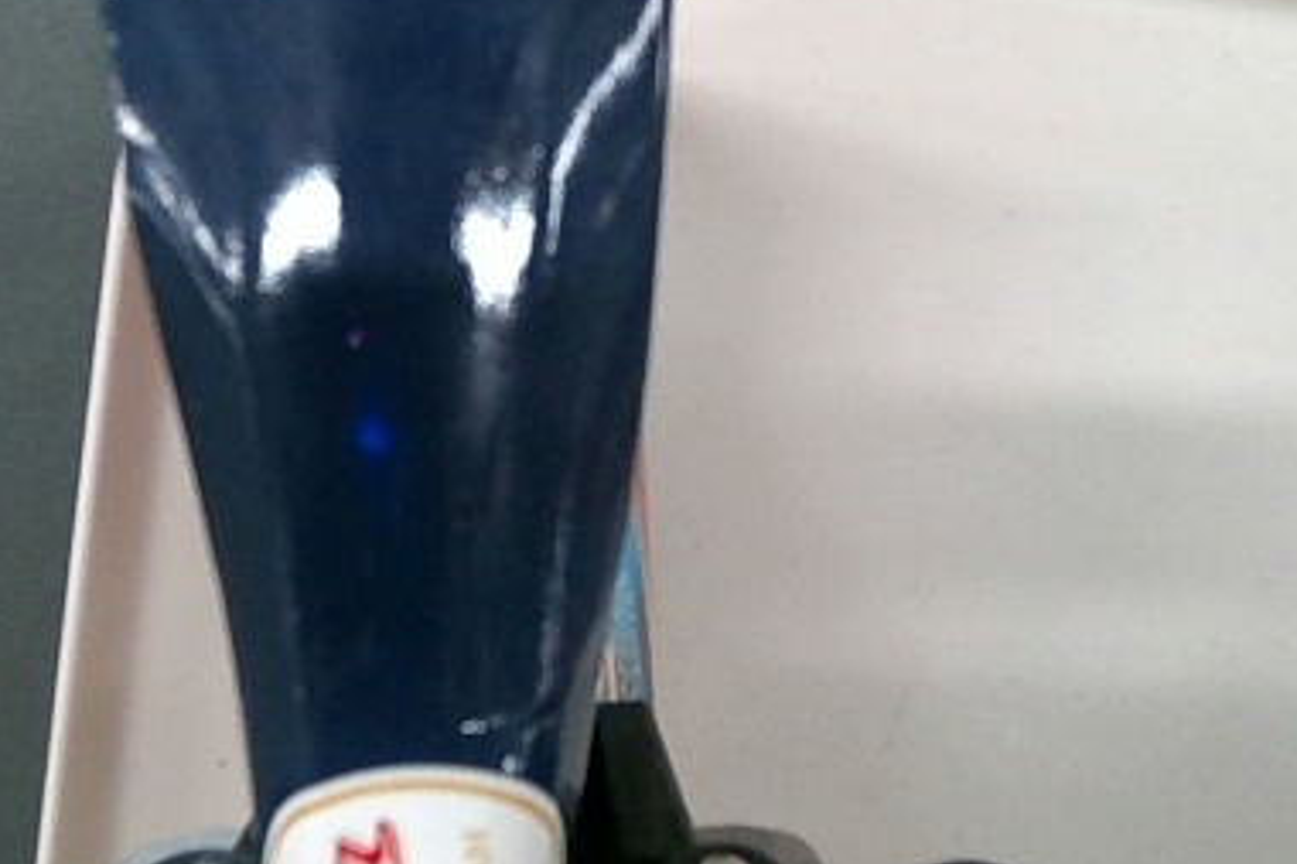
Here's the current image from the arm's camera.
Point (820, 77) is 0 millimeters above the work surface.
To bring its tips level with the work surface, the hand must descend 75 millimeters.
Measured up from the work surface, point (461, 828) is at 140 millimeters.
